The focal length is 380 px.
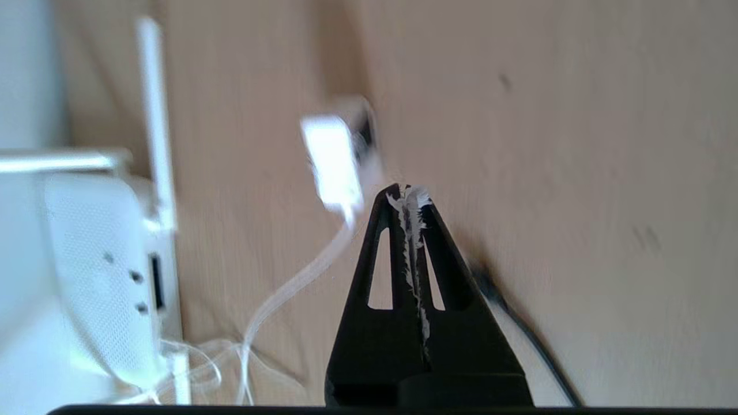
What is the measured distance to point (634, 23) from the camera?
0.211 meters

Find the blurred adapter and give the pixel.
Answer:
[331, 162]

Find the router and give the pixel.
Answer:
[98,276]
